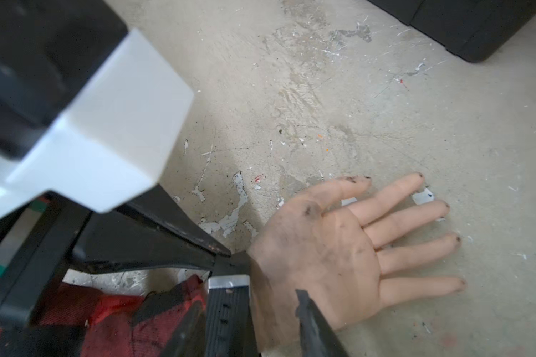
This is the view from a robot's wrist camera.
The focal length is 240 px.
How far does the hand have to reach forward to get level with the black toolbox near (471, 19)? 25.5 cm
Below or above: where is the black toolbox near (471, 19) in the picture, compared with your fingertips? above
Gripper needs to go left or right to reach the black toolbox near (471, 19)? right
